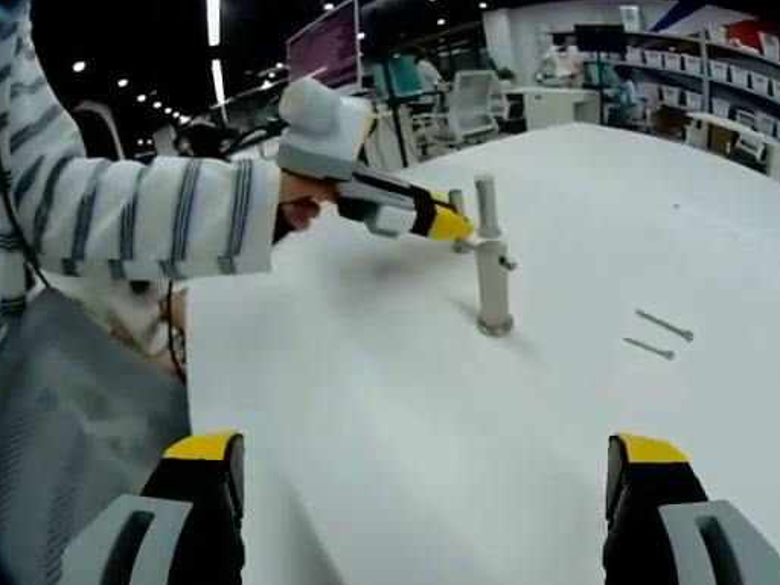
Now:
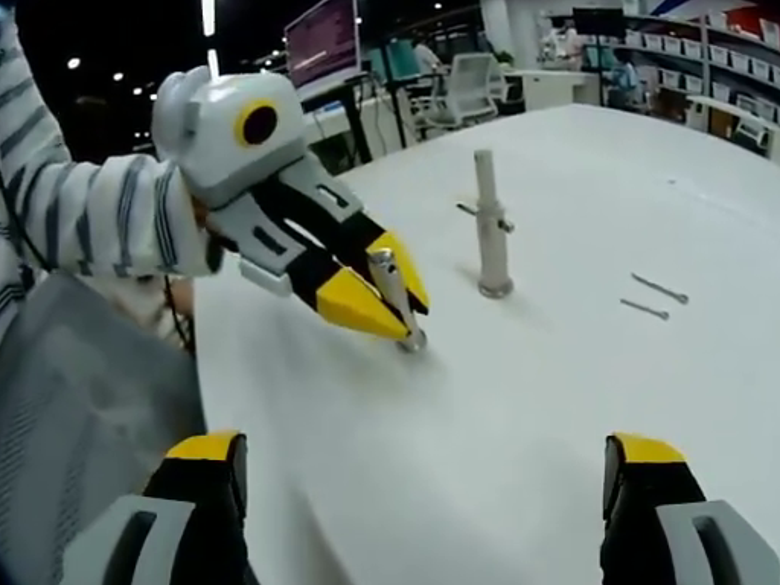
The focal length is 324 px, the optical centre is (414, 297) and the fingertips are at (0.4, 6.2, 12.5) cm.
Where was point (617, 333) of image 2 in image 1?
[621, 372]
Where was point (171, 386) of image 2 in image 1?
[159, 410]
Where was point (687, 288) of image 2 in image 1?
[692, 323]
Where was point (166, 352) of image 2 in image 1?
[153, 375]
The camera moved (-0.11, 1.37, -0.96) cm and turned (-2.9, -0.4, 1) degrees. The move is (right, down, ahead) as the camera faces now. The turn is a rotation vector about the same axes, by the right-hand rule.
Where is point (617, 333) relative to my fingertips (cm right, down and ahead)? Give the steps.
Same point in image 1: (621, 372)
Lens distortion: too large to triangulate
Depth ≈ 18.2 cm
Right of the camera ≈ 13.3 cm
Down from the camera ≈ 2.3 cm
From the fingertips = (right, down, depth) − fingertips = (13.3, 2.3, 18.2) − (0.4, 6.2, 12.5) = (12.9, -3.9, 5.7) cm
Between the fingers? no
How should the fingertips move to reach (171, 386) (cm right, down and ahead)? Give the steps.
Same point in image 1: (159, 410)
Lens distortion: too large to triangulate
Depth ≈ 21.6 cm
Right of the camera ≈ -21.3 cm
Down from the camera ≈ 7.8 cm
From the fingertips = (right, down, depth) − fingertips = (-21.3, 7.8, 21.6) − (0.4, 6.2, 12.5) = (-21.7, 1.6, 9.1) cm
Between the fingers? no
